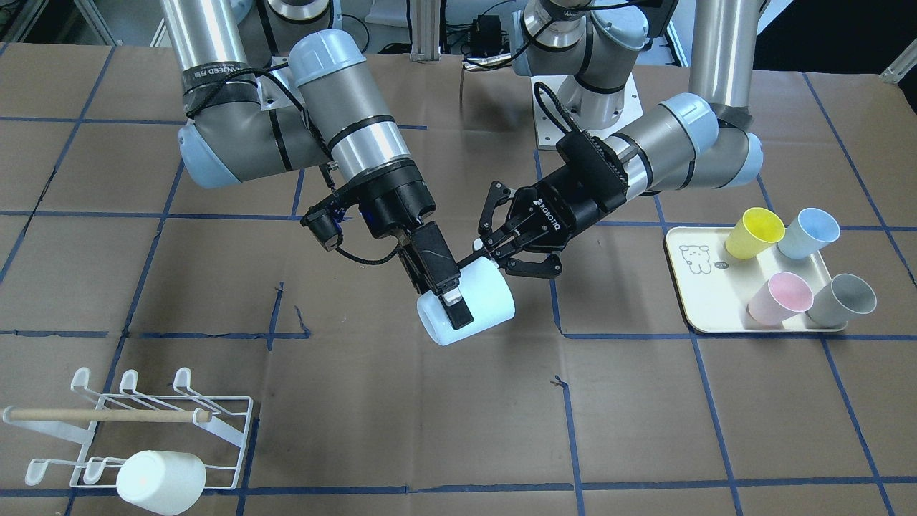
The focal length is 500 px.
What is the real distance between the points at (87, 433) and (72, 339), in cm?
17.7
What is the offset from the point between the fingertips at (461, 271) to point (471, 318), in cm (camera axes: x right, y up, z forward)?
1.0, -4.6, -5.2
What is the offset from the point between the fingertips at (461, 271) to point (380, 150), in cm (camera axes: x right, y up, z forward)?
-8.0, 12.1, -5.0
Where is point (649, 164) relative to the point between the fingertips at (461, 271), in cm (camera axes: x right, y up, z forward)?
20.5, 11.6, -0.2
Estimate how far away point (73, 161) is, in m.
0.997
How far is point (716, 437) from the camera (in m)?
0.793
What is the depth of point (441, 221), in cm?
97.1
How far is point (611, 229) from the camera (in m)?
0.985
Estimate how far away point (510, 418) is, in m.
0.793
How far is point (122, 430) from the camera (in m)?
0.749
